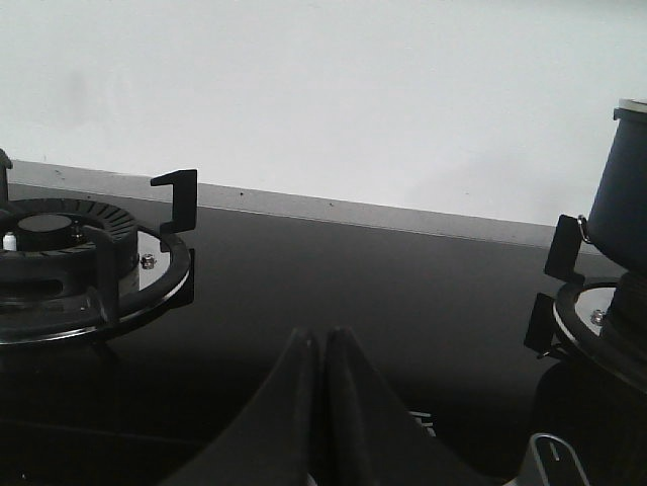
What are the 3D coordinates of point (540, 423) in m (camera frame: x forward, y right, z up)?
(0.251, 0.108, -0.100)

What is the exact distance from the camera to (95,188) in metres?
0.52

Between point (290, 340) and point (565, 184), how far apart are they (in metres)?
0.54

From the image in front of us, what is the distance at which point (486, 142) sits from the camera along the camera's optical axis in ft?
1.81

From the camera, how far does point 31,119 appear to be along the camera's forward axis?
0.56 meters

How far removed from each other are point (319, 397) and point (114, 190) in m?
0.48

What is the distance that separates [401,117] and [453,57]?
0.08 metres

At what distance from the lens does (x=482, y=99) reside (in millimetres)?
538

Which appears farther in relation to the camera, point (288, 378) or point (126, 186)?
point (126, 186)

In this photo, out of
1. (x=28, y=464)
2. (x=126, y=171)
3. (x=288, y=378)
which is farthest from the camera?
(x=126, y=171)

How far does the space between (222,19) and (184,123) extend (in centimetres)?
11.7

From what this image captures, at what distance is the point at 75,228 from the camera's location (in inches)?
13.02

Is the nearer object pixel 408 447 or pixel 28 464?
pixel 408 447

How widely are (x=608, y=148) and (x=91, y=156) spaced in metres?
0.57

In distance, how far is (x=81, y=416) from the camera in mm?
224

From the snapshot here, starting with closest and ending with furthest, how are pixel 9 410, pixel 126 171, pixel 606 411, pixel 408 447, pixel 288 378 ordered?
1. pixel 408 447
2. pixel 288 378
3. pixel 9 410
4. pixel 606 411
5. pixel 126 171

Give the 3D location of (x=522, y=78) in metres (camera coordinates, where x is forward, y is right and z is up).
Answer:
(0.529, 0.209, 0.152)

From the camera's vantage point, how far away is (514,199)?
1.883ft

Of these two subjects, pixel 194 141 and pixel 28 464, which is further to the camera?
pixel 194 141

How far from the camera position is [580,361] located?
30.9 centimetres

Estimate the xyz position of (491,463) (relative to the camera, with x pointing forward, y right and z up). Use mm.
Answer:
(223, 74, -106)

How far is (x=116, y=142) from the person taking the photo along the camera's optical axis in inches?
22.23

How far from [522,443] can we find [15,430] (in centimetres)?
22.5
